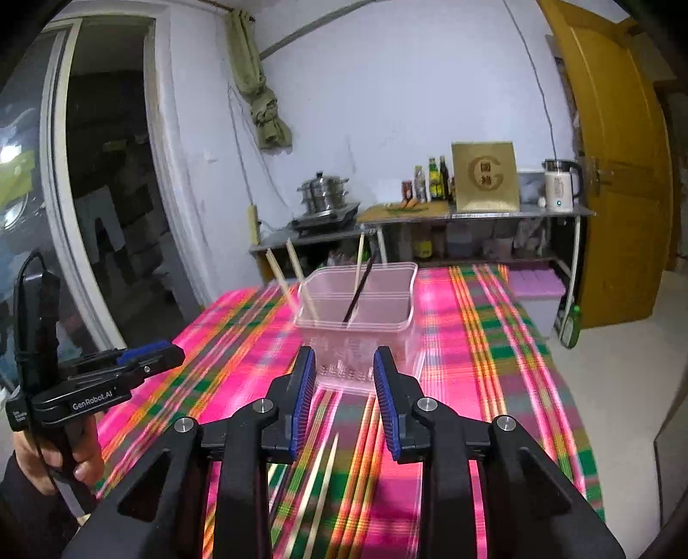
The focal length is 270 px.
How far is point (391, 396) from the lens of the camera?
8.4cm

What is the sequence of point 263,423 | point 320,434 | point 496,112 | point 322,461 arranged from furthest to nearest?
point 496,112, point 320,434, point 322,461, point 263,423

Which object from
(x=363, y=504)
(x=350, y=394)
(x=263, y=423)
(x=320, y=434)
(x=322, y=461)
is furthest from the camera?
(x=350, y=394)

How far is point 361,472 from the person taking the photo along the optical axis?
225 millimetres

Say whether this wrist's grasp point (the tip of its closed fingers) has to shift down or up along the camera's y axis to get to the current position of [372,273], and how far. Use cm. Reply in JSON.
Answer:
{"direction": "up", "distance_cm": 5.7}

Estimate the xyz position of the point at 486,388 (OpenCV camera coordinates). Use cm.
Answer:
(18.0, 12.5, 27.9)

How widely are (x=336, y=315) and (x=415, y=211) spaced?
95.8 cm

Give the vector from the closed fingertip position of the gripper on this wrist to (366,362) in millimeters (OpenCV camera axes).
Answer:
(28, 52, 180)

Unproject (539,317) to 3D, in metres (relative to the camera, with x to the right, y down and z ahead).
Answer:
(1.021, 0.150, 1.093)

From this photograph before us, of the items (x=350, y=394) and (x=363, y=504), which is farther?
(x=350, y=394)

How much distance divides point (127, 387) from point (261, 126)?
177.8 centimetres

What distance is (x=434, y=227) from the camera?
4.647 feet

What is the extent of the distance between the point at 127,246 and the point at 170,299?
858mm

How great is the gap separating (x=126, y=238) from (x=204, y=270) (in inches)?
84.65

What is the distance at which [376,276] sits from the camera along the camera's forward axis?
1.157ft

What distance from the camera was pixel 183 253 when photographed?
1.226m

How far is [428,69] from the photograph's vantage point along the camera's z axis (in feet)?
3.568

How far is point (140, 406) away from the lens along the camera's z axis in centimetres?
35.7

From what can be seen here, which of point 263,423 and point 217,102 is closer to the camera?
point 263,423

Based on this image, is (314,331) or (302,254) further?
(302,254)

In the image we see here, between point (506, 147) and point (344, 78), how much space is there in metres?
1.072

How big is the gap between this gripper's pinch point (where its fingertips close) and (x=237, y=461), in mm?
81

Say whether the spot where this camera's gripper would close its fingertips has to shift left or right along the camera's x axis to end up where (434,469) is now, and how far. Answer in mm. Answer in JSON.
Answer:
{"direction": "right", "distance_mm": 21}

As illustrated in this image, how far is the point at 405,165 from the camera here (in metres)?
1.423

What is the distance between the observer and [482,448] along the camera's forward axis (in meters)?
0.059

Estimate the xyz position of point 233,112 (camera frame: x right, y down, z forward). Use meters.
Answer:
(-0.643, -1.044, 1.212)

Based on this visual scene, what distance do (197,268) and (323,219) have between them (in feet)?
2.285
